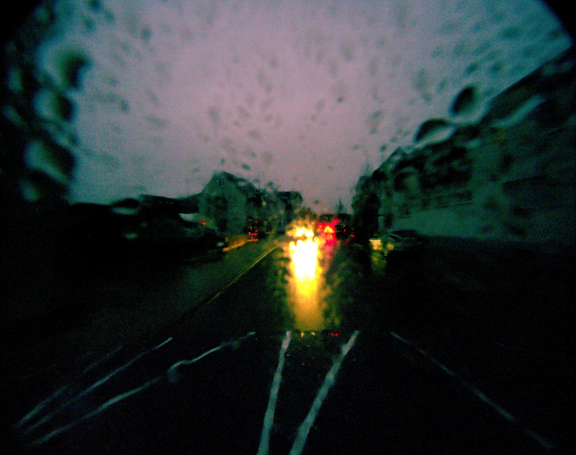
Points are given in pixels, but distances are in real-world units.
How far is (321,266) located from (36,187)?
7978 millimetres

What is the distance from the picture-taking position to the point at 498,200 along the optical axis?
31.5ft

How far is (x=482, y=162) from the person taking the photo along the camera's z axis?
10.4m

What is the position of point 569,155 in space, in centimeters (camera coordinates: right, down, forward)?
(971, -256, 700)

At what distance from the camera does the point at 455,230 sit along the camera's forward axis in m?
12.3

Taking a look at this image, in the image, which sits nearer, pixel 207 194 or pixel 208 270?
pixel 208 270

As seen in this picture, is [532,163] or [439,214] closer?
[532,163]

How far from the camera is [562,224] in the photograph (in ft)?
23.7

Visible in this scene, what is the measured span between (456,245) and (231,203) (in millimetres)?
34876

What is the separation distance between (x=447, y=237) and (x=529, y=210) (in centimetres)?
497

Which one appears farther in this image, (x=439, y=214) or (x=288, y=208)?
(x=288, y=208)

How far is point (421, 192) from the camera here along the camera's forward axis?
621 inches

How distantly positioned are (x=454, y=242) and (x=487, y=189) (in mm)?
3657

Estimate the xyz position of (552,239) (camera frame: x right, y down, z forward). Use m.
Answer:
(9.81, 0.37, 7.55)

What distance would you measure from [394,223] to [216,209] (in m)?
32.1

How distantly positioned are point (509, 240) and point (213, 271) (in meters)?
12.9

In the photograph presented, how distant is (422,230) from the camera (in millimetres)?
15747

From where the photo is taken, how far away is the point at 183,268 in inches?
322

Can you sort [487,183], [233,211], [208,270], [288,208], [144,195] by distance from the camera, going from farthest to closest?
[144,195], [288,208], [233,211], [487,183], [208,270]

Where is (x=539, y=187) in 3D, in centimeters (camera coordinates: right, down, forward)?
(992, -169, 803)

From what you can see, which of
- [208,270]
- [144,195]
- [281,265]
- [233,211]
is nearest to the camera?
[208,270]

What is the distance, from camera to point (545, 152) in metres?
7.73

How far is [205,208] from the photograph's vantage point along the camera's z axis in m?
40.8
